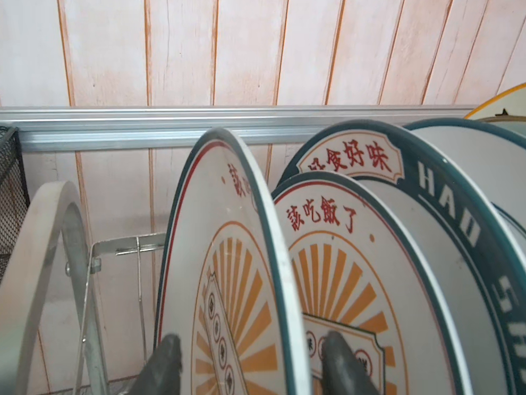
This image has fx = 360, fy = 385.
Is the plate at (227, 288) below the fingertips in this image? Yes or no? no
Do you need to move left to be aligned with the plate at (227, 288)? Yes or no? yes
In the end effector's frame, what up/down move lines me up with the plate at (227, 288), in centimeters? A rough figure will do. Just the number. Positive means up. -2
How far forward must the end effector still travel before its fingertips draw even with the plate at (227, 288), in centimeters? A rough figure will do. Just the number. 4
